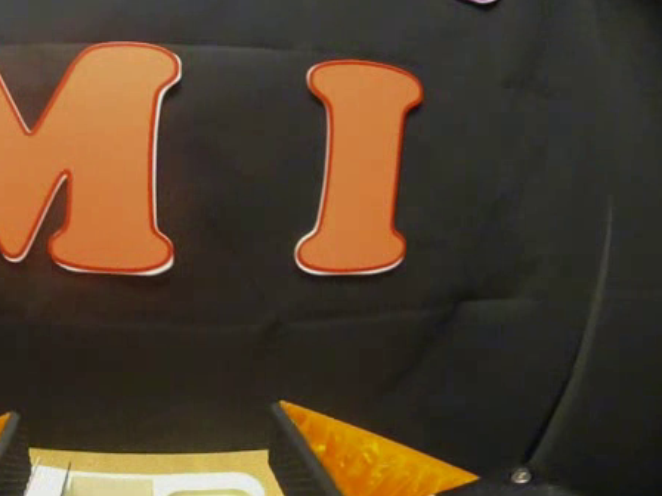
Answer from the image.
Looking at the spot at pixel x=296, y=328 and the spot at pixel x=220, y=98, the camera sits closer to the spot at pixel x=220, y=98.
Looking at the spot at pixel x=334, y=87 and the spot at pixel x=64, y=474, the camera sits closer to the spot at pixel x=64, y=474.
The spot at pixel x=194, y=347 lies at roughly 23.8 inches from the camera.
The camera's distance to the spot at pixel x=238, y=84 comes out to 20.7 inches.
